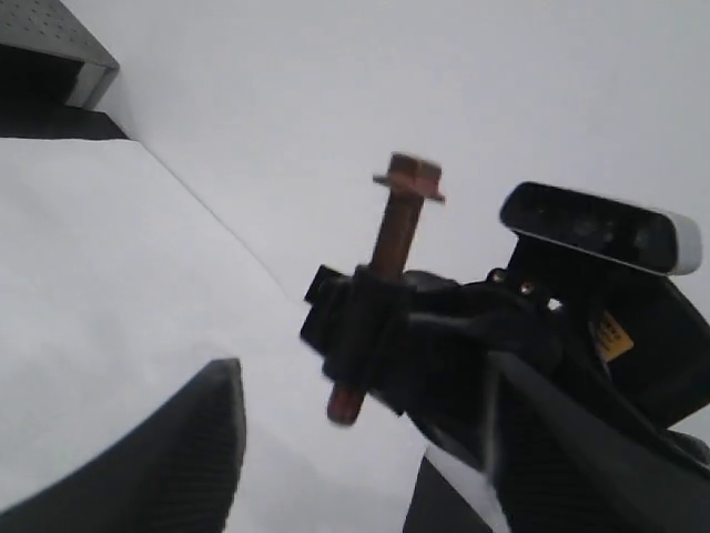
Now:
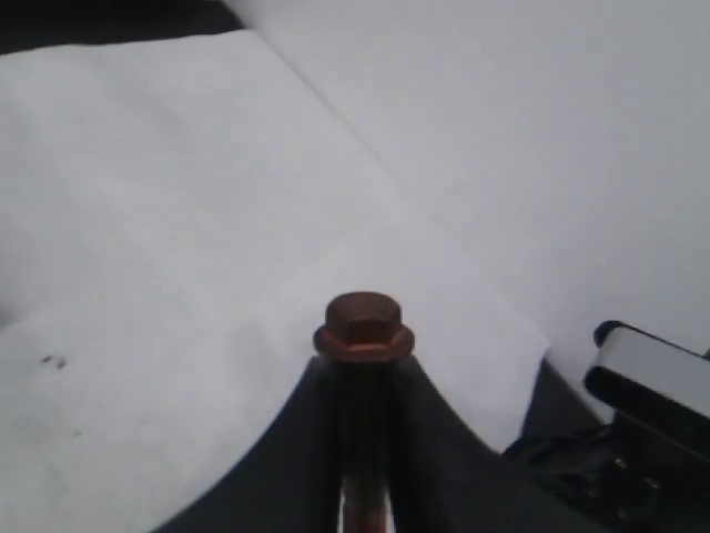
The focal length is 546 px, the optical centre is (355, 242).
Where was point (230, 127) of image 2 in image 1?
[105, 223]
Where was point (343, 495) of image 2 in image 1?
moved
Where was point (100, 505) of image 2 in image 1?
out of view
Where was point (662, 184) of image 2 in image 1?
hidden
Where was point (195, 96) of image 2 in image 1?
[72, 192]
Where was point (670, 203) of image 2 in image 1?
hidden
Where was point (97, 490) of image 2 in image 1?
out of view
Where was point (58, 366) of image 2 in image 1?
out of view
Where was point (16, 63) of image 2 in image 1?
out of view
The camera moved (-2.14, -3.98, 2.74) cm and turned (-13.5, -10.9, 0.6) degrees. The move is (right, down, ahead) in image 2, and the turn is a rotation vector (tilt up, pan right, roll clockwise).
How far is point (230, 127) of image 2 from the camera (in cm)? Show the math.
In image 1: (105, 223)
Lens distortion: small
With the camera's turn undone = (105, 223) rotated by (13.5, 10.9, -0.6) degrees = (215, 98)
Shift in y = 98 − 127 = -29 px
Pixels from centre = 98 − 242 = -144 px
Depth = (focal length × move down − pixels from centre × move ahead) ÷ shift = (546 × (-3.98) − (-144) × 2.74) ÷ (-29) = (-2173.08 − (-394.56)) ÷ (-29) = -1778.52 ÷ (-29) = 61.3 cm
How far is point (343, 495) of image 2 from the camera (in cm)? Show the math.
In image 1: it moved, so can't triangulate
Depth ≈ 11.3 cm
